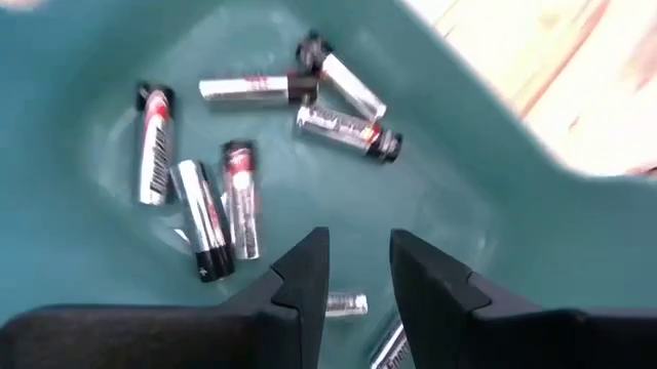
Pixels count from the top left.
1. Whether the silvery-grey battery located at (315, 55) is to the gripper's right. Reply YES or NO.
NO
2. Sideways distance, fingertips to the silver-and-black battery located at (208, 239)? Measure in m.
left by 0.06
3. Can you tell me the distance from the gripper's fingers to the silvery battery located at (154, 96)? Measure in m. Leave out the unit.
0.10
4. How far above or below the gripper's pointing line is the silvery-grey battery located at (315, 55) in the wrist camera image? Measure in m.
up by 0.06
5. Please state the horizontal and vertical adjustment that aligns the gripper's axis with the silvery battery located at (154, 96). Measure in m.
left by 0.08, then up by 0.04
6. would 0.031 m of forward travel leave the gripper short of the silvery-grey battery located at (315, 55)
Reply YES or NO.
YES
